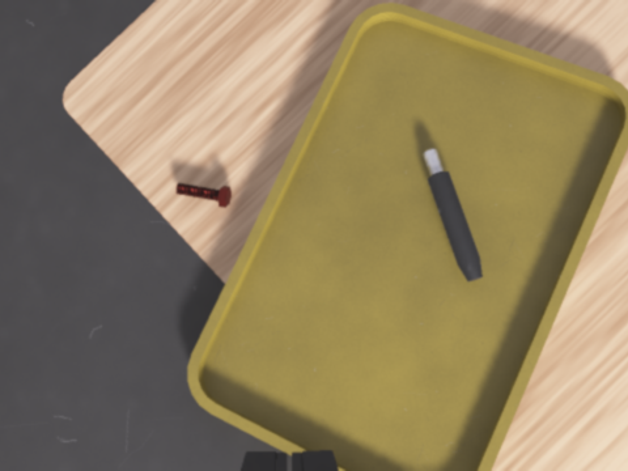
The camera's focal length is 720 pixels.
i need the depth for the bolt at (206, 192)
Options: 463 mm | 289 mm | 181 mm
289 mm
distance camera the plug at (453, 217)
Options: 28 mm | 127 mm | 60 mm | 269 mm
269 mm
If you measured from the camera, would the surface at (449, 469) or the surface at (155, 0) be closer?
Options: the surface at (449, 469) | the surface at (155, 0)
the surface at (449, 469)
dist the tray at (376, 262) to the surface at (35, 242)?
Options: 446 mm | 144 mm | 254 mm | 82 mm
144 mm
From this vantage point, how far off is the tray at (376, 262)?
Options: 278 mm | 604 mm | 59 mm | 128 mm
278 mm
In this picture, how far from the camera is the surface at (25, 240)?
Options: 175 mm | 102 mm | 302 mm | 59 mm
302 mm
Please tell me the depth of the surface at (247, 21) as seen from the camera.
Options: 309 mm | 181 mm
309 mm
